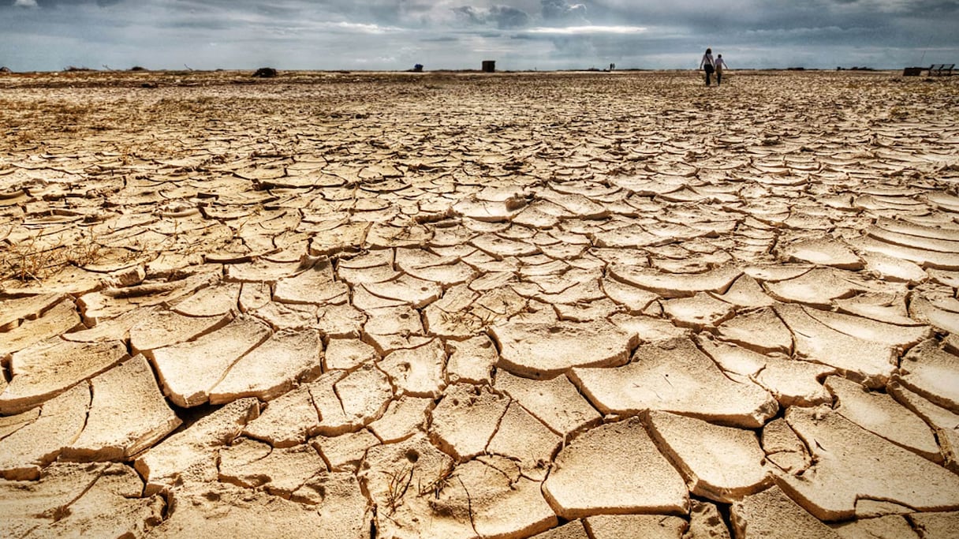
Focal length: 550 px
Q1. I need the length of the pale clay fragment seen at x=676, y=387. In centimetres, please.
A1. About 38.0 cm

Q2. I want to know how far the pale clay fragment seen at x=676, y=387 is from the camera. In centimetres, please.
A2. About 100.3 cm

